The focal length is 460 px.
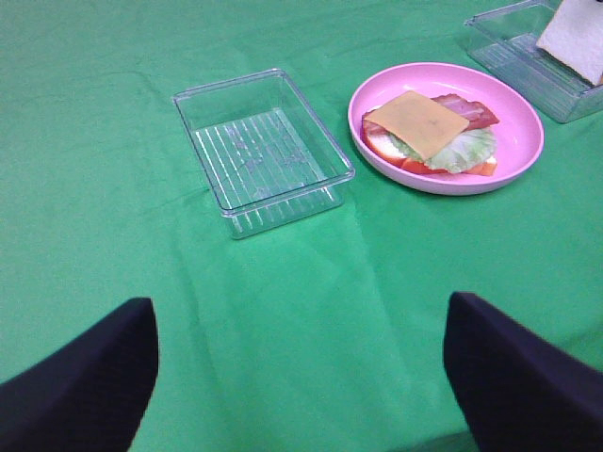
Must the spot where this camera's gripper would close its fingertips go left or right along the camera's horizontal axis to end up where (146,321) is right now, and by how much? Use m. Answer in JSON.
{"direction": "left", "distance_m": 0.036}

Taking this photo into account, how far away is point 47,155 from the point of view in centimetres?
51.9

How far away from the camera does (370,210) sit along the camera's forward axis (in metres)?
0.469

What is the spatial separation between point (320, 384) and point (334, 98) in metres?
0.361

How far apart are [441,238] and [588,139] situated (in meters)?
0.243

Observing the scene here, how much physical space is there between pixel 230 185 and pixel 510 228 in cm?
28.4

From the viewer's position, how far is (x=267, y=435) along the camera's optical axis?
0.332 metres

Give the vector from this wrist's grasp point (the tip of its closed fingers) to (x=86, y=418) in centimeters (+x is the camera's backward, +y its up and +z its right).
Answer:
(3.7, -0.6, -3.8)

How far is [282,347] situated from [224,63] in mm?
417

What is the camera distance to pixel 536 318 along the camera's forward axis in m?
0.393

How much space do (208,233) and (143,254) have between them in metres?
0.062

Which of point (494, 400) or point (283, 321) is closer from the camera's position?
point (494, 400)

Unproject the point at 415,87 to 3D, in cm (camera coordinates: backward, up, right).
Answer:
(-58.4, 14.8, 14.5)

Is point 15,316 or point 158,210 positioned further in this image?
point 158,210

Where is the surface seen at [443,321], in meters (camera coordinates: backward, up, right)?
(-0.391, -0.097, 0.120)

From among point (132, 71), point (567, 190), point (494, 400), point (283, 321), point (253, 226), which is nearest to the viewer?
point (494, 400)

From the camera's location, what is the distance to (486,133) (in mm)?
508

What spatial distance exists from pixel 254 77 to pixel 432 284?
0.306 meters

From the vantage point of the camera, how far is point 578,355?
0.373 m

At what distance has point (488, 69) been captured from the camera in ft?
2.076

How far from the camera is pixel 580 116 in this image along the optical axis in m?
0.564

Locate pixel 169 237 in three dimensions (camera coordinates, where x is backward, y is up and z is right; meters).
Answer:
(-0.445, -0.031, -0.125)

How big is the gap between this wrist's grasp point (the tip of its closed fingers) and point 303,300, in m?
0.285

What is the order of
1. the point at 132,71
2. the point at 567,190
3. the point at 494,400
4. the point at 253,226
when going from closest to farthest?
the point at 494,400, the point at 253,226, the point at 567,190, the point at 132,71

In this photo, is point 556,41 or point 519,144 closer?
point 519,144

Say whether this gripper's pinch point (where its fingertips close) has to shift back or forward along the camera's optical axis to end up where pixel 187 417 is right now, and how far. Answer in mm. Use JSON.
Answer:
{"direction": "forward", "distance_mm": 219}

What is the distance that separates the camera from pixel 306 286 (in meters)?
0.411
